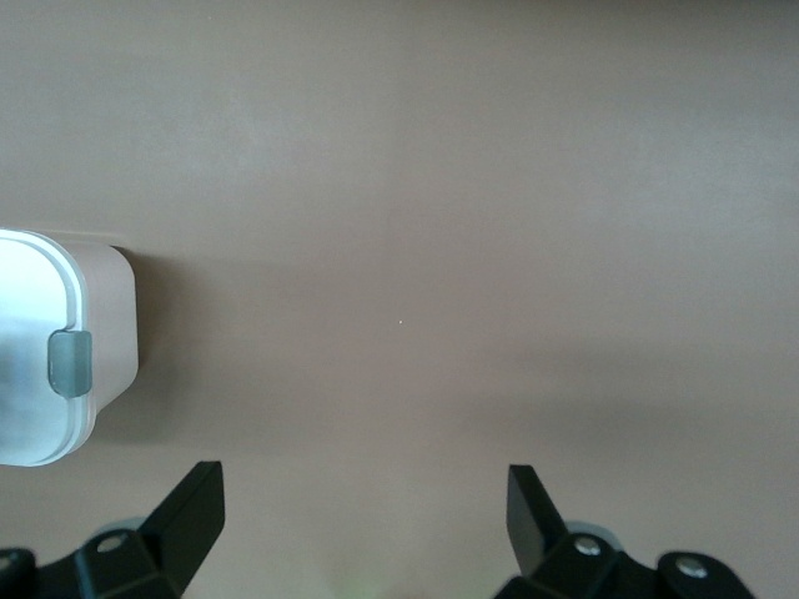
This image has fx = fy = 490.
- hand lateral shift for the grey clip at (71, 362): Left 30 cm.
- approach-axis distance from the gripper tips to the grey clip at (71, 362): 30 cm.
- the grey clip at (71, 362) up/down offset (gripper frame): Down 3 cm.
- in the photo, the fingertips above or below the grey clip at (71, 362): Below.
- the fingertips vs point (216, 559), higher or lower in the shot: Higher.
